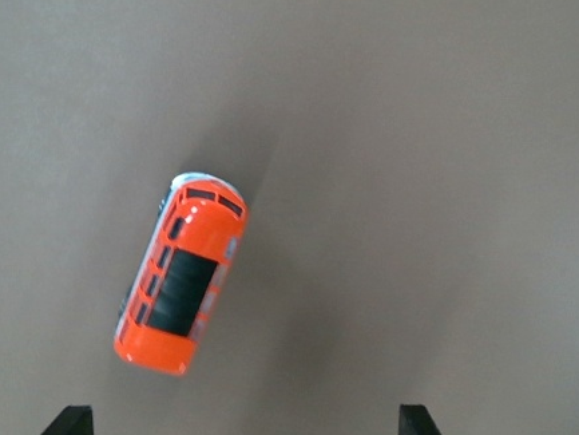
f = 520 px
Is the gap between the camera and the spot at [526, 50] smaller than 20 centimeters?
No
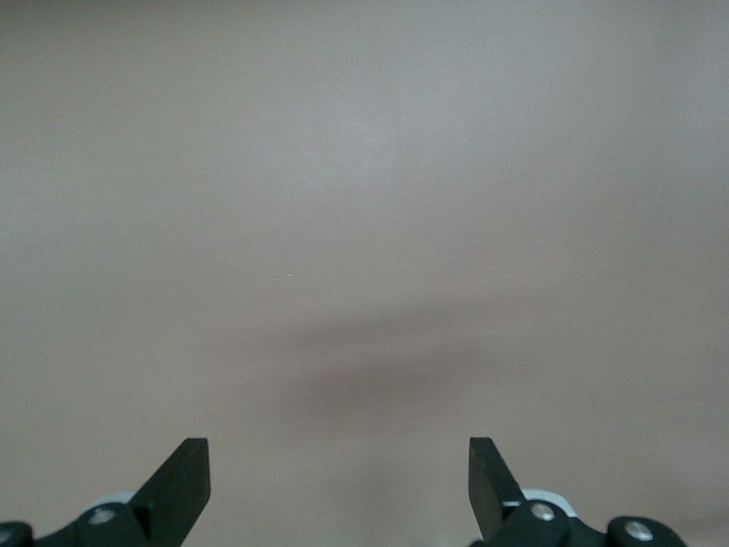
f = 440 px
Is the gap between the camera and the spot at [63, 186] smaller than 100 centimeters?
Yes
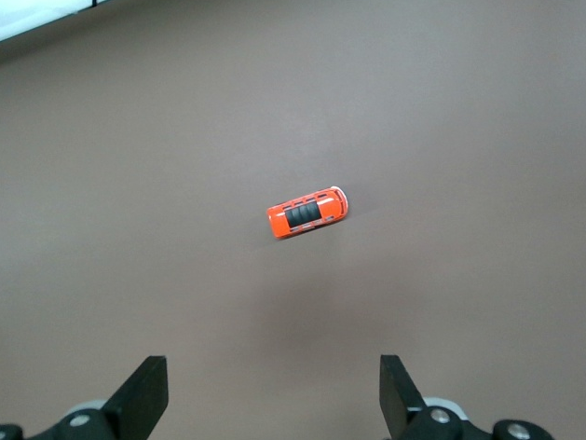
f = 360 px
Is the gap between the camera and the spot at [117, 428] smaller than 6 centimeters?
No
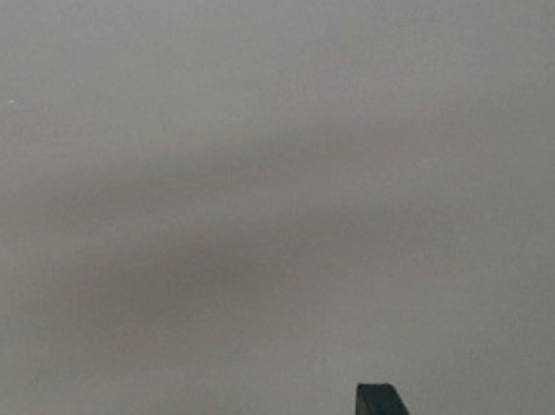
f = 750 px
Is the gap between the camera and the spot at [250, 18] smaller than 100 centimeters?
Yes
